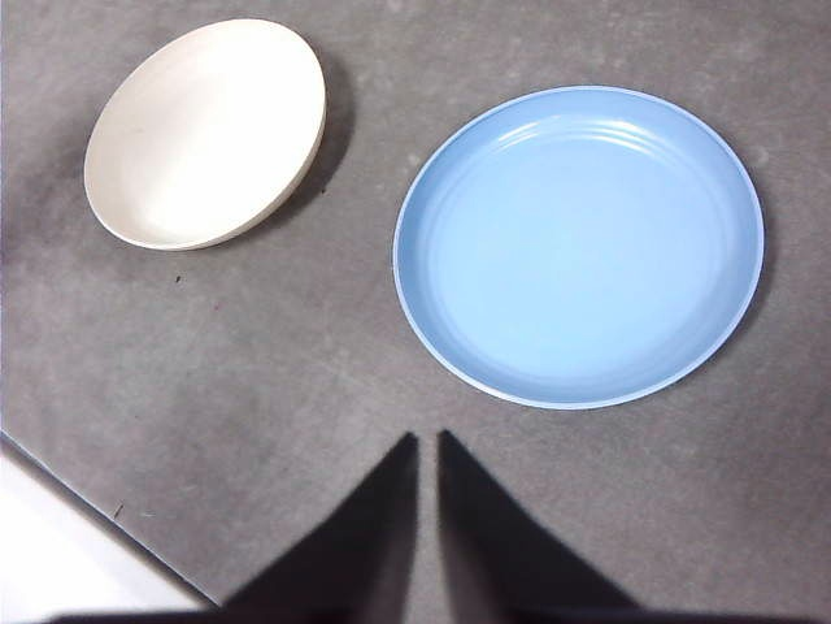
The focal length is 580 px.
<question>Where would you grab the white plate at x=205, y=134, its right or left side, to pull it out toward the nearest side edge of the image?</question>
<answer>Left.</answer>
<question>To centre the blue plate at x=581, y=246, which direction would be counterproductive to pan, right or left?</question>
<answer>Left.</answer>
